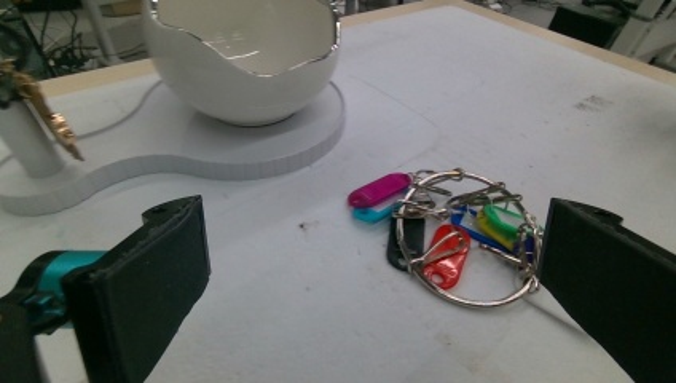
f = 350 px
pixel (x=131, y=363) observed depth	6 centimeters.
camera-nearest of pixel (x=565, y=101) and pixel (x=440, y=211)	Pixel (x=440, y=211).
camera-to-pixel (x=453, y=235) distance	21 centimeters.
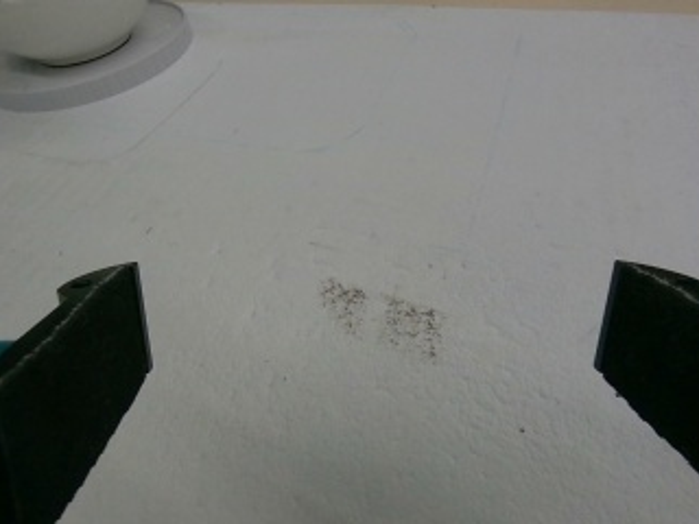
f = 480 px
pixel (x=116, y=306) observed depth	8 centimeters.
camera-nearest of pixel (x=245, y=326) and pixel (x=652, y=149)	Pixel (x=245, y=326).
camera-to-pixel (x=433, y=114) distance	27 centimeters.
